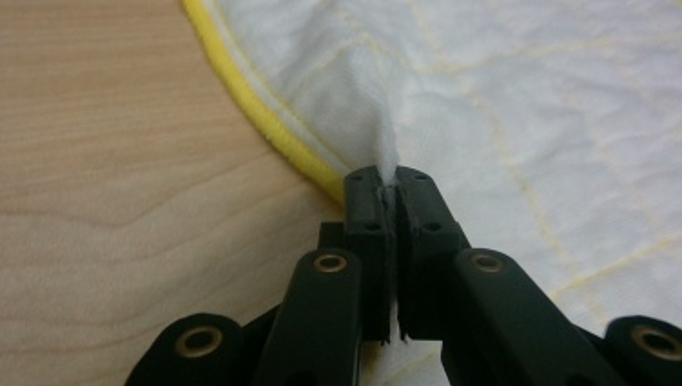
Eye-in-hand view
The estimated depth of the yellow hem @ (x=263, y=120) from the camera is 11.9 centimetres.
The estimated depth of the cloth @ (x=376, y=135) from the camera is 10.6 centimetres.
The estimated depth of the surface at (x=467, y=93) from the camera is 15.4 centimetres.
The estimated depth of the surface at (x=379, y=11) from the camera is 16.1 centimetres.
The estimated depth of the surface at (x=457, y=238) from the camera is 7.7 centimetres.
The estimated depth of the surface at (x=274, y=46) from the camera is 12.9 centimetres.
